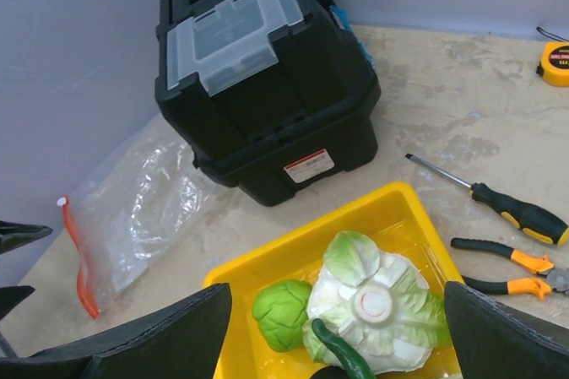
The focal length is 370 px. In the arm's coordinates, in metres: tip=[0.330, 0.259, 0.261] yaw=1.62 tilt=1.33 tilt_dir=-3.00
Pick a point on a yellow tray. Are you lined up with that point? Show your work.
Yellow tray: at (257, 371)
Spot straight below the gripper: (414, 365)
Offset right in the image ≈ -0.174 m
Offset up in the image ≈ 0.010 m
Image right, in the arm's axes = (cos(yaw), sin(yaw)) = (cos(1.62), sin(1.62)) = (-0.049, 0.999)
Image up, in the arm's axes = (-sin(yaw), cos(yaw)) = (-0.999, -0.049)
Move = offset right * image right + offset up * image up = -0.174 * (-0.049, 0.999) + 0.010 * (-0.999, -0.049) = (-0.001, -0.174) m
New position = tip + move = (0.330, 0.259) + (-0.001, -0.174) = (0.329, 0.085) m
Length of the move = sqrt((-0.001)^2 + (-0.174)^2) = 0.174 m
Lined up (within 0.02 m)? 0.174 >= 0.02, so no
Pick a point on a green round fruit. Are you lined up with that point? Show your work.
Green round fruit: at (282, 299)
Spot straight below the gripper: (414, 365)
Offset right in the image ≈ -0.116 m
Offset up in the image ≈ 0.062 m
Image right, in the arm's axes = (cos(yaw), sin(yaw)) = (cos(1.62), sin(1.62)) = (-0.049, 0.999)
Image up, in the arm's axes = (-sin(yaw), cos(yaw)) = (-0.999, -0.049)
Move = offset right * image right + offset up * image up = -0.116 * (-0.049, 0.999) + 0.062 * (-0.999, -0.049) = (-0.056, -0.119) m
New position = tip + move = (0.330, 0.259) + (-0.056, -0.119) = (0.274, 0.140) m
Length of the move = sqrt((-0.056)^2 + (-0.119)^2) = 0.132 m
Lined up (within 0.02 m)? 0.132 >= 0.02, so no
